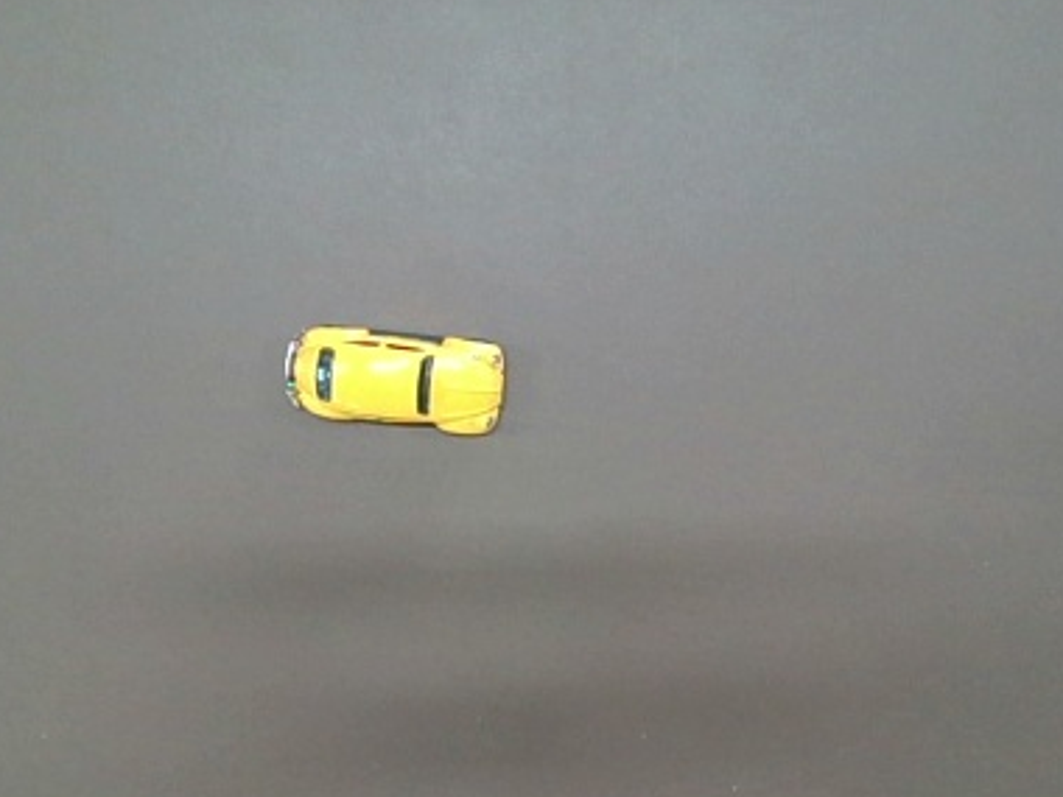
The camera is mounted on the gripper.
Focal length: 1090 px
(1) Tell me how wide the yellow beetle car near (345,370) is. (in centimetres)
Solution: 4.6
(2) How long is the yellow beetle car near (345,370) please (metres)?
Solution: 0.107
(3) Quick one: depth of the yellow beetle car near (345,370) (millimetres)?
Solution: 527
